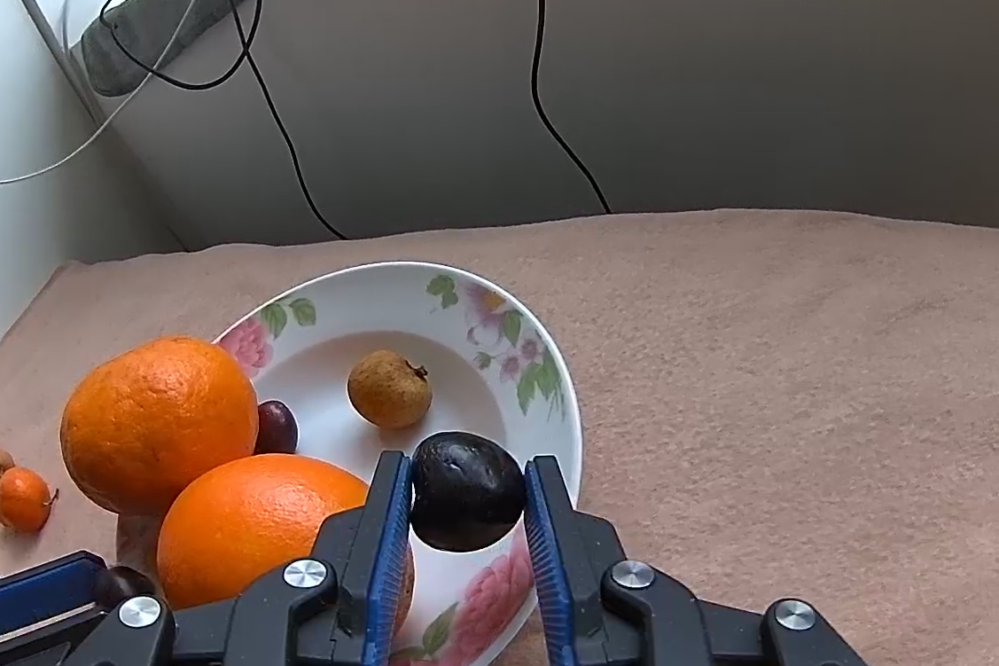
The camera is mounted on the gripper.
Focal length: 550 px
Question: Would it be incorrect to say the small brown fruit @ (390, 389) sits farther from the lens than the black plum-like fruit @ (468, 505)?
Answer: no

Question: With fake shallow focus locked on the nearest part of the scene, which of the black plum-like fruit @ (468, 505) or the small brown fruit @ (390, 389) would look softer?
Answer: the small brown fruit

